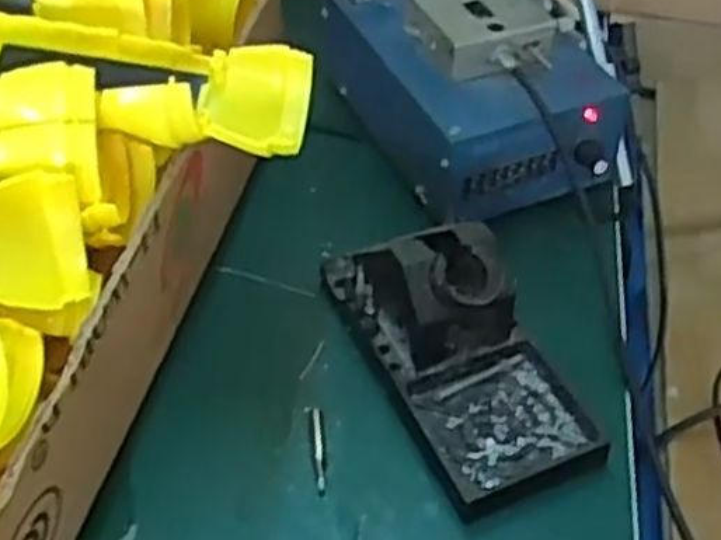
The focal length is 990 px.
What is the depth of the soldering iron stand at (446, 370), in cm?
46.1
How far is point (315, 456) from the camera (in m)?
0.45
